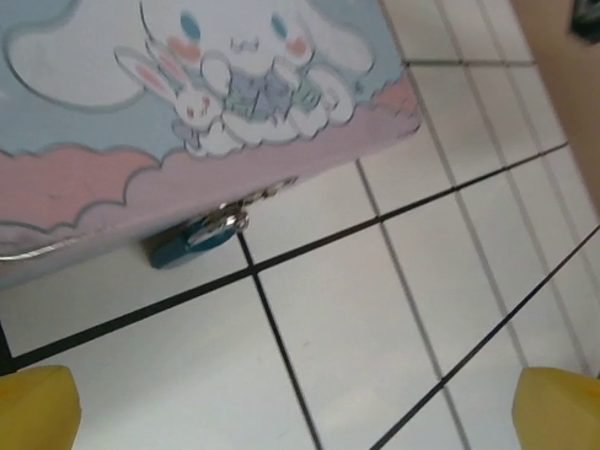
Please report how much more distance separates the camera from the spot at pixel (225, 387) than from the spot at pixel (87, 348).
A. 0.7 in
B. 2.0 in
C. 1.2 in
Answer: C.
What's the depth of the spot at pixel (595, 209) in this frame?
A. 13.6 in
B. 23.7 in
Answer: B.
Does the spot at pixel (536, 245) lie beyond 20 in of the camera?
A. Yes
B. No
Answer: B.
How far off is the spot at pixel (298, 432) from the spot at pixel (595, 209)?
A. 5.8 in
B. 11.2 in
C. 21.6 in
Answer: C.
